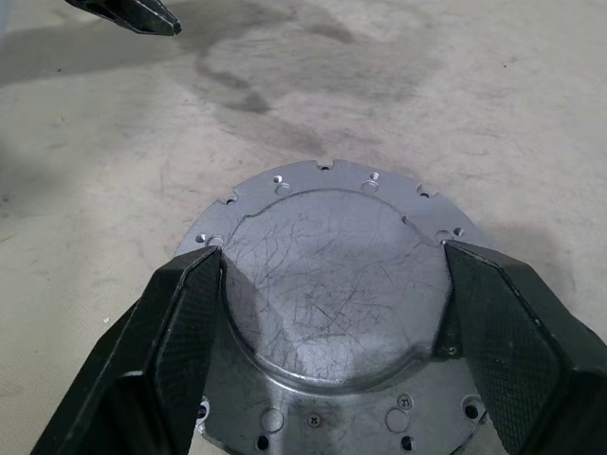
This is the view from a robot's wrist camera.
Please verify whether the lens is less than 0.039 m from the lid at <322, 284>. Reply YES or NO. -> NO
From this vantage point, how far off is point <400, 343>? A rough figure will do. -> 0.09 m
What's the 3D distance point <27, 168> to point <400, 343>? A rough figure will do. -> 0.20 m
